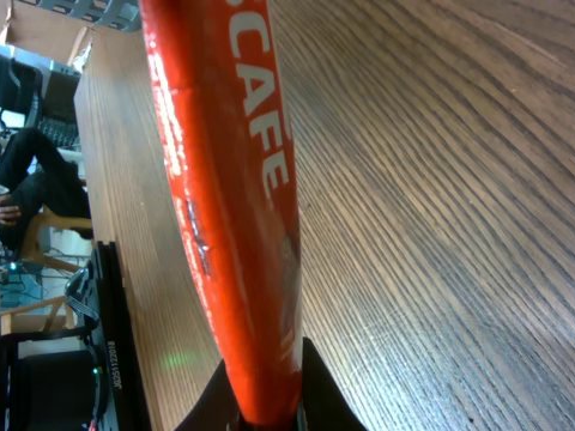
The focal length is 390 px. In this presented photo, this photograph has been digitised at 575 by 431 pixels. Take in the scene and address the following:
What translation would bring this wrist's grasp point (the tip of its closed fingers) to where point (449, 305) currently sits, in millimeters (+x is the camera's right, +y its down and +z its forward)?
(66, 1, 60)

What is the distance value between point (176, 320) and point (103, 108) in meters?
0.376

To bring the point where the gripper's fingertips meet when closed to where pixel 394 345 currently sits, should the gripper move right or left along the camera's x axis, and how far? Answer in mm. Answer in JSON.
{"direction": "right", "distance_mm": 49}

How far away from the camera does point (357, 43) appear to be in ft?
0.677

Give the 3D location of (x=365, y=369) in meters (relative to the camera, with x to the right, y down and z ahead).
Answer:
(0.036, 0.071, 0.179)

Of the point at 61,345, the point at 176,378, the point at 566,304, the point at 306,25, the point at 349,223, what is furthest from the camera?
the point at 61,345

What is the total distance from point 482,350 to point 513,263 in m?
0.034

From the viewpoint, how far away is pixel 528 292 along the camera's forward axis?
0.444 ft

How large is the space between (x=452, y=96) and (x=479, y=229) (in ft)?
0.189

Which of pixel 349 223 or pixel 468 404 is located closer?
pixel 468 404

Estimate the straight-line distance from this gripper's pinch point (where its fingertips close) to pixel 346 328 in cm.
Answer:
10.2

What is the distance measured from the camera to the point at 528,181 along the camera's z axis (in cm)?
13.9

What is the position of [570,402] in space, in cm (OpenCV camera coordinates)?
(8.9, 5.9, 12.3)

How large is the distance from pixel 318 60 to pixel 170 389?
0.887ft

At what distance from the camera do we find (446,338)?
0.154 meters

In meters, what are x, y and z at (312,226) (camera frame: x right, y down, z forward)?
(0.013, 0.006, 0.215)

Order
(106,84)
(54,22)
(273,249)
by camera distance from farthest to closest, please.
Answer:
(54,22)
(106,84)
(273,249)

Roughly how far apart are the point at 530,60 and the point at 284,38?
155 mm

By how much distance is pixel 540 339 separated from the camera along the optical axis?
0.430 feet

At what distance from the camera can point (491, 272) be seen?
0.475 ft

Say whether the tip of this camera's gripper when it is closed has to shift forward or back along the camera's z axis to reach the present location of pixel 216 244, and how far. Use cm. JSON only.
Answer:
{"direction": "back", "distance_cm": 3.9}

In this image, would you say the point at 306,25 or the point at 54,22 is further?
the point at 54,22

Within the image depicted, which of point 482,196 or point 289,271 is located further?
point 482,196

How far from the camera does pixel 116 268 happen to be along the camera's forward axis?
0.420 metres

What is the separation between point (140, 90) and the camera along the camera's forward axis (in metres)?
0.442

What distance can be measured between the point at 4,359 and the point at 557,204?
14.91 inches

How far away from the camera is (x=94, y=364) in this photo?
0.350 meters
